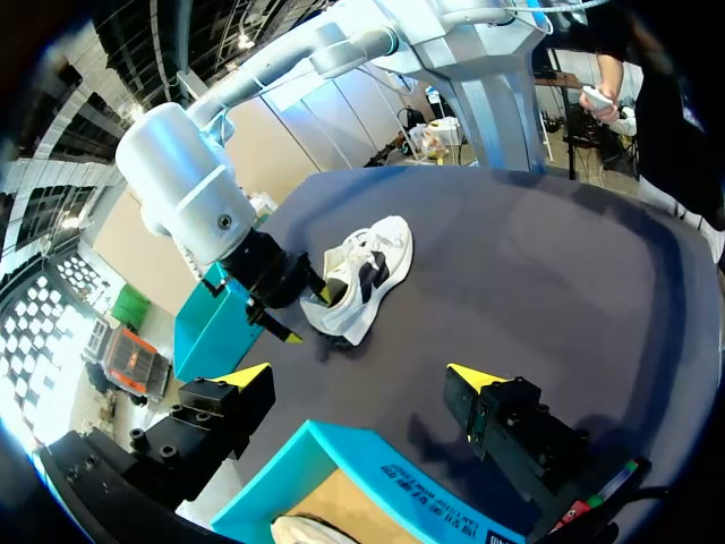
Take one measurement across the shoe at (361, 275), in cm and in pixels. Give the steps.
Actual size ≈ 13.2 cm
Edges: (327, 251), (386, 293)
Size in pixels = √((386 - 327)² + (293 - 251)²) = 72 px
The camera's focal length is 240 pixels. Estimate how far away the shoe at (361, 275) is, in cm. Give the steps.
Distance from the camera = focal length × actual size / size in pixels = 240 × 13.2 / 72 = 44.0 cm
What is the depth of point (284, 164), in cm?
212.0
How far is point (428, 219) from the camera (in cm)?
52.5
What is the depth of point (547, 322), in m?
0.27
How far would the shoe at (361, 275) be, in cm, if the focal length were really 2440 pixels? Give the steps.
Distance from the camera = focal length × actual size / size in pixels = 2440 × 13.2 / 72 = 447.3 cm
